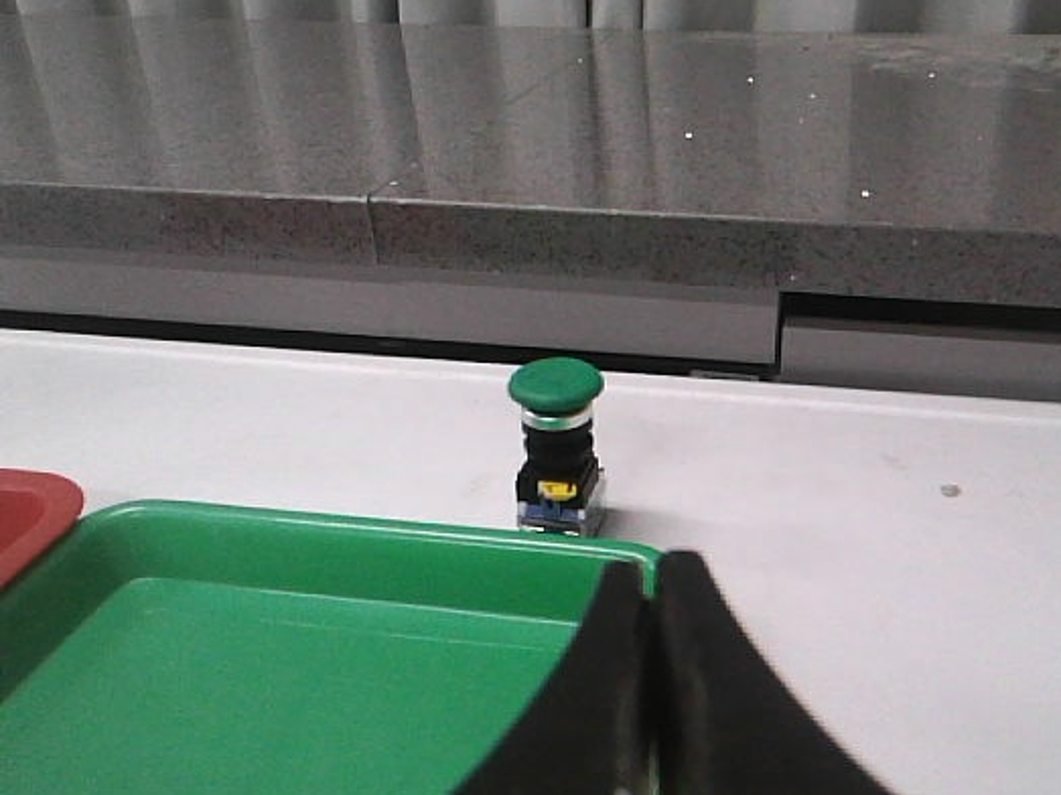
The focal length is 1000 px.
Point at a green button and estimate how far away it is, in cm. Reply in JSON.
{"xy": [556, 384], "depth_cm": 39.7}
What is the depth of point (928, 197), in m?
0.536
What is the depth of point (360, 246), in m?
0.554
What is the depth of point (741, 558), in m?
0.419
